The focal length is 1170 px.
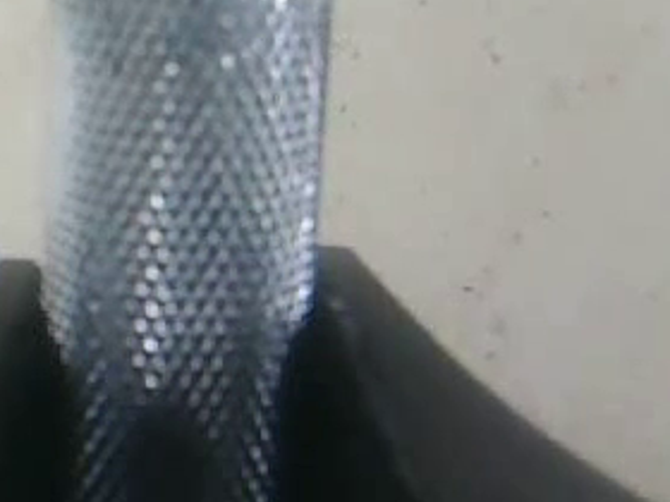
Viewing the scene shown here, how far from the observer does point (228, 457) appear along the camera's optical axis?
10.3 centimetres

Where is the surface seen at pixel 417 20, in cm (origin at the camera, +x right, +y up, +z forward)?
(1.3, 3.7, 18.8)

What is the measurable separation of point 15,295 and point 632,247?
108 millimetres

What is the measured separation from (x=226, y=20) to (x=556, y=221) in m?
0.104

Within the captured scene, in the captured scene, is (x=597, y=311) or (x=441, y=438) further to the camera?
(x=597, y=311)

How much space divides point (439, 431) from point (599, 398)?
100 millimetres

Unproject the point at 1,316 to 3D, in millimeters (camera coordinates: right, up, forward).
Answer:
(-29, -6, 103)

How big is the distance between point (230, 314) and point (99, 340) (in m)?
0.012

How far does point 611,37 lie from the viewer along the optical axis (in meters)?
0.188

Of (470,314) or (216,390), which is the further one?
(470,314)

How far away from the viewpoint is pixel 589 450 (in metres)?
0.184

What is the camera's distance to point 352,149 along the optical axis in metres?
0.186

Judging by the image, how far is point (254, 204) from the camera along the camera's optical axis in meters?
0.097

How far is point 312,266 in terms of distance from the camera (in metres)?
0.107

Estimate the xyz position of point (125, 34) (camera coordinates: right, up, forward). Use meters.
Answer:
(-0.017, 0.017, 0.092)

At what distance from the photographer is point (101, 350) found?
0.328ft

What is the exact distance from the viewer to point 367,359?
99 mm

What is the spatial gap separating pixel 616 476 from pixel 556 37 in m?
0.066

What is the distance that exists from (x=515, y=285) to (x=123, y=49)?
0.105 metres

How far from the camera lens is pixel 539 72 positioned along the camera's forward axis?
18.8 cm
